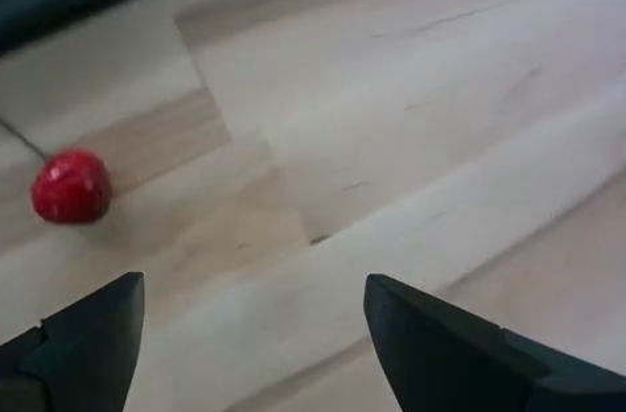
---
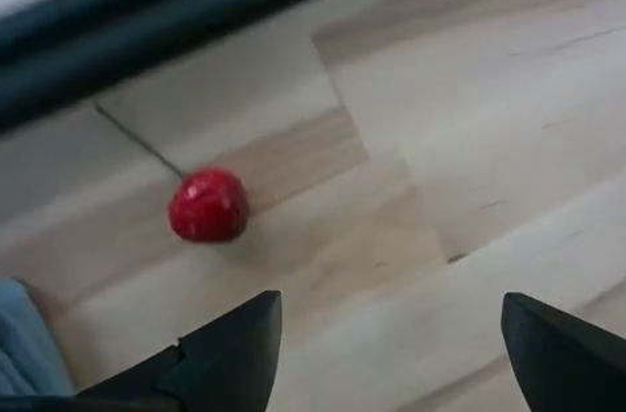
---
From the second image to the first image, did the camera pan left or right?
Right

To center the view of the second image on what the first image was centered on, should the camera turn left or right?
Right

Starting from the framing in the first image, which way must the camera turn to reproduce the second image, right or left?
Left

